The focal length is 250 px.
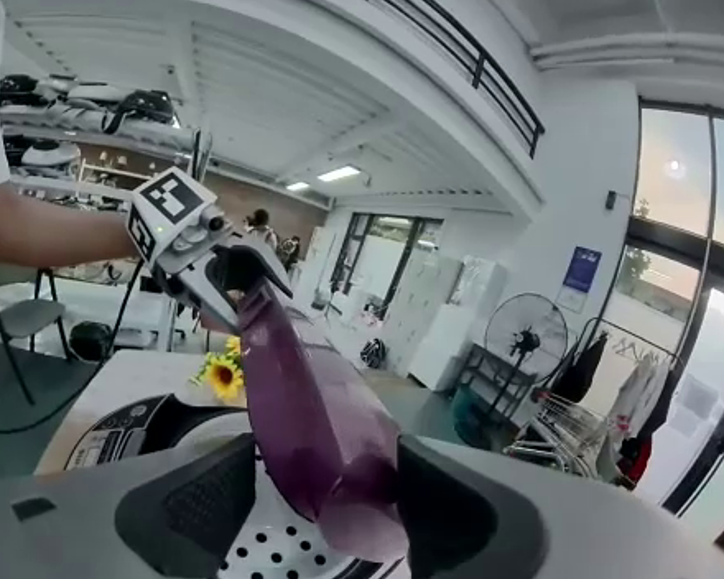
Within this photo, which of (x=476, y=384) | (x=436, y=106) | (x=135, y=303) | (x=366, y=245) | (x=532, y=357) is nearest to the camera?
(x=135, y=303)

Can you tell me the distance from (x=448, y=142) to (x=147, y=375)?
2.515 metres

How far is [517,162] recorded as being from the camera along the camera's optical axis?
7.499 feet

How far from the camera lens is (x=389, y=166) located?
3.797 metres

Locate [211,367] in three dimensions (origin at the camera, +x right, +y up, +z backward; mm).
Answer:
(-337, -172, -480)

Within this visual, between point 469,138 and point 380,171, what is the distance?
7.581ft

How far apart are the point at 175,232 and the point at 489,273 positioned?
312.0 cm

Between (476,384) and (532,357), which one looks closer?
(532,357)

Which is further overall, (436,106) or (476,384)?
(476,384)

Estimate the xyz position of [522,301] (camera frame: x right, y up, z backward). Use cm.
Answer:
(188.1, -10.9, -273.8)

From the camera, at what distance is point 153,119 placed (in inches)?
41.32

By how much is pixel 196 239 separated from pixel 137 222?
0.220ft

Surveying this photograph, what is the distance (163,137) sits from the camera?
1179 mm

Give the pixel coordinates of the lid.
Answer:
(301, 398)

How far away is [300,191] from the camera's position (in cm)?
576.6

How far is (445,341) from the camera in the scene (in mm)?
2955

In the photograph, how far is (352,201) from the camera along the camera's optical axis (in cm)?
592.0

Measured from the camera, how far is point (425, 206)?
4518 millimetres
